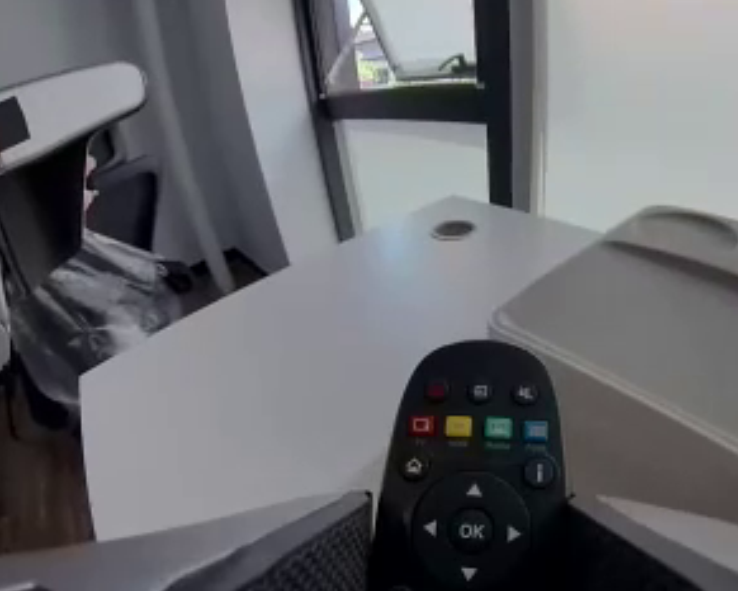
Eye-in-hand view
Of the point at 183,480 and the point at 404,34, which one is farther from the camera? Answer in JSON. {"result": "point at 404,34"}
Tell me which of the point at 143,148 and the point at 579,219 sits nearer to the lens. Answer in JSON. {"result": "point at 579,219"}
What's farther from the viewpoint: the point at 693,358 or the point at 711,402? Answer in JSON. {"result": "point at 693,358"}
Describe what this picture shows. A gripper holds a black remote with colored buttons over a white desk, with a grey box-like object on the right, a partly open window behind and a chair on the left.
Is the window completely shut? No, a pane of the window is tilted open.
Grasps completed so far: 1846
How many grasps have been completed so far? So far, 1846 grasps have been completed.
